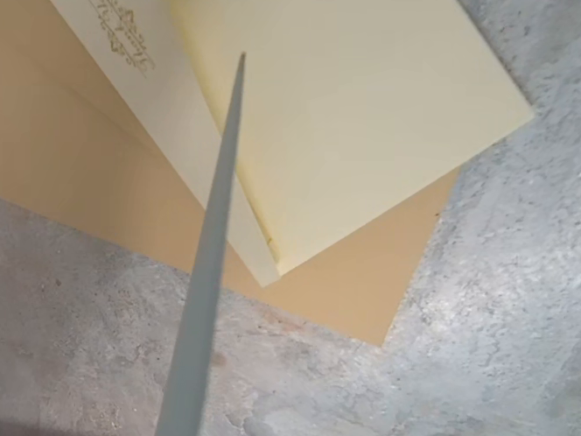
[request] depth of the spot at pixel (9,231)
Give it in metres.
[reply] 0.301m
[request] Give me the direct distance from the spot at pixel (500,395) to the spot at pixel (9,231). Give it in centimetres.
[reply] 24.5cm
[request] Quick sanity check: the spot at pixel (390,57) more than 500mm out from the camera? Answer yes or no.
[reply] no
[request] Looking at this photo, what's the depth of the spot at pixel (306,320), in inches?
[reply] 10.8in
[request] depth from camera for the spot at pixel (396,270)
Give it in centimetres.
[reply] 25.4cm
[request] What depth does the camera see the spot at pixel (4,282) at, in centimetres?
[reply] 31.7cm
